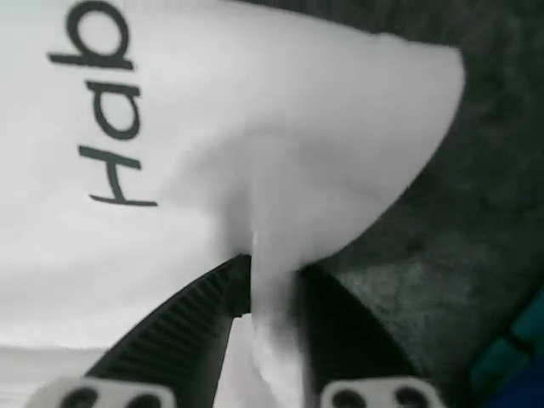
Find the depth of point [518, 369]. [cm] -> 14.1
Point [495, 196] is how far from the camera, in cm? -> 11.2
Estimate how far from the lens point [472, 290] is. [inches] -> 5.1
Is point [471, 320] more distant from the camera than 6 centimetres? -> yep
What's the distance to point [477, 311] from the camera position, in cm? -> 13.3
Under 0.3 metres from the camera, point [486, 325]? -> yep
